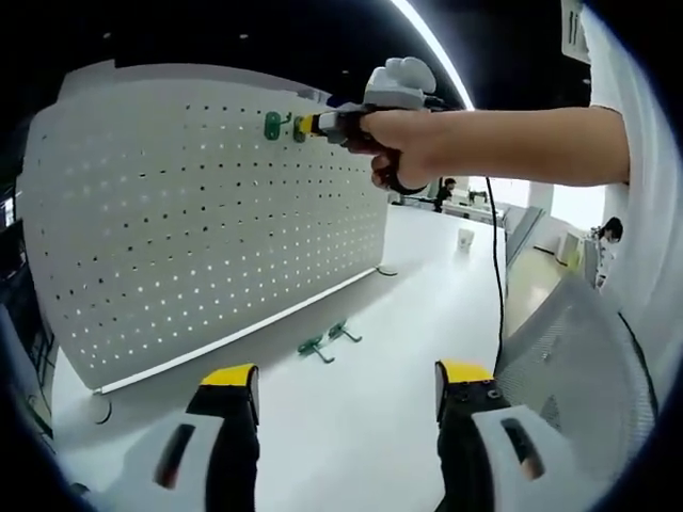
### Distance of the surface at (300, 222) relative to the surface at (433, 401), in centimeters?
33.3 cm

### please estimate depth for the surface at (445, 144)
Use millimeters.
151 mm

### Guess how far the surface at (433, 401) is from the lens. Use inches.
9.0 in

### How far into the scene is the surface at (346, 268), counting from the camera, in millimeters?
506 mm

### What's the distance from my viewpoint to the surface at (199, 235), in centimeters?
23.7 cm

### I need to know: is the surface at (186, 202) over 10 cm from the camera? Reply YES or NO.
YES

